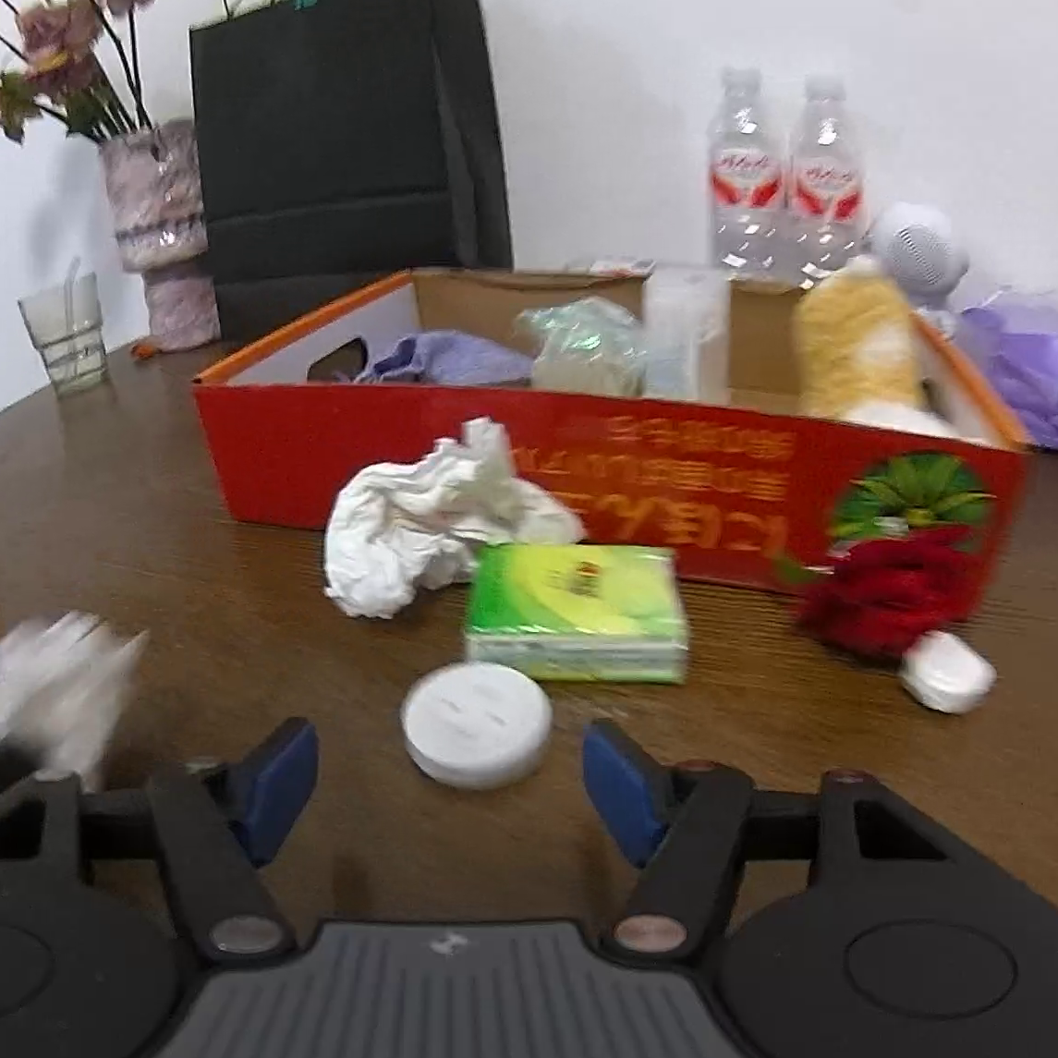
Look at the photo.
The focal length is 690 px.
> 17 millimetres: is the white round lid at pixel column 477, row 735 wider than that?
Yes
